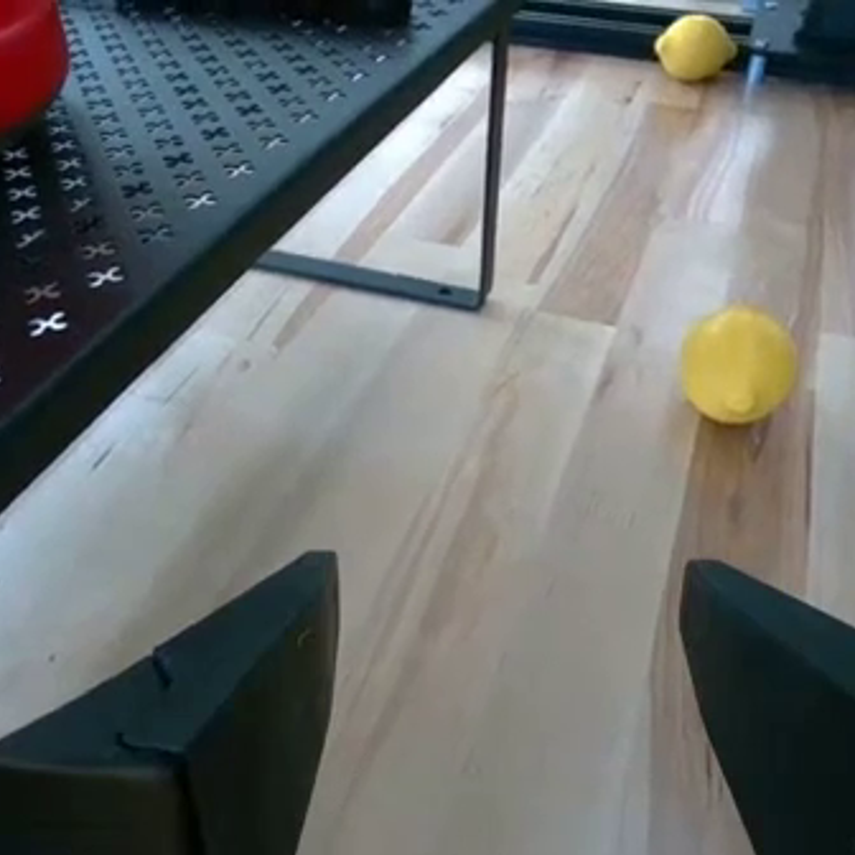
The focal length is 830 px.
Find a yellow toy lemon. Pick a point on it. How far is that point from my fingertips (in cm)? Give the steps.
Where the fingertips would meet: at (519, 610), depth: about 11.0 cm
Yellow toy lemon: at (739, 344), depth: about 31.0 cm
Ahead = object depth - fingertip depth = 31.0 - 11.0 = 20.0 cm
Right of the fingertips: about 10.2 cm
Down from the fingertips: about -6.5 cm
Straight-line distance = sqrt(ahead^2 + right^2 + down^2) = sqrt(20.0^2 + 10.2^2 + (-6.5)^2) = 23.4 cm
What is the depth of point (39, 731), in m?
0.062
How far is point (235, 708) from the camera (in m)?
0.067
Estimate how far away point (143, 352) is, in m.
0.147
